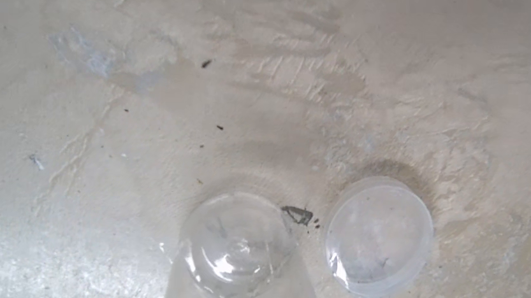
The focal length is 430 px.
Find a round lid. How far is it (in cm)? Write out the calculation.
Location: (377, 229)
Edges: (336, 278), (416, 195)
Apparent size = √((416 − 336)² + (278 − 195)²) = 115 px
Physical size ≈ 5.5 cm
Depth = focal length × physical size ÷ apparent size = 430 × 5.5 ÷ 115 = 20.6 cm
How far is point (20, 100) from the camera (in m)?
0.17
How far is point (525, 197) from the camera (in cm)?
23.3
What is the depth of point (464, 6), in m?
0.20
